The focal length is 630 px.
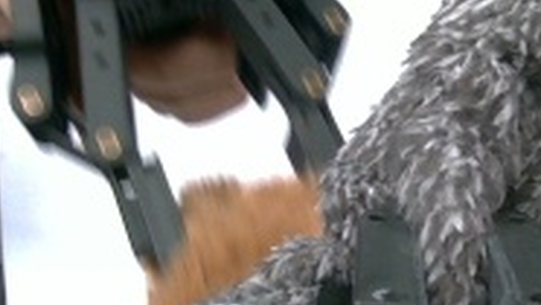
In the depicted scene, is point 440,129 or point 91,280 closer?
point 440,129

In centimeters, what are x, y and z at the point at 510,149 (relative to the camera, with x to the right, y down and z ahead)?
(3.7, -0.1, 9.3)

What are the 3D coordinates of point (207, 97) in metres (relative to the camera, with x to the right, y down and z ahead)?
(-0.022, -0.020, 0.241)

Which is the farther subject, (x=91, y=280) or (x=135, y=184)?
(x=91, y=280)

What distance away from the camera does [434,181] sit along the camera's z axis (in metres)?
0.090

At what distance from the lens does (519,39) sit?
0.092 meters

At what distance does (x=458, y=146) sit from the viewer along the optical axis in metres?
0.091

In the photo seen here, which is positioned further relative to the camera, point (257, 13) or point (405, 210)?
point (257, 13)

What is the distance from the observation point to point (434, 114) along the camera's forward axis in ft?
0.308

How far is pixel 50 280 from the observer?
15.65 inches

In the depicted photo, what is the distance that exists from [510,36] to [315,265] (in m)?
0.046

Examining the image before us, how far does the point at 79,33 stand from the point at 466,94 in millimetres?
125

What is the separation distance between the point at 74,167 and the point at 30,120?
0.301 m

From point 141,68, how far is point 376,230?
15.3cm

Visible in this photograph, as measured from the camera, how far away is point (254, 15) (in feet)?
0.626

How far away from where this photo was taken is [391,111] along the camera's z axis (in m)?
0.103

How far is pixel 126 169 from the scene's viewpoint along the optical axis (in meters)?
0.171

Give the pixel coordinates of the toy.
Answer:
[231, 239]
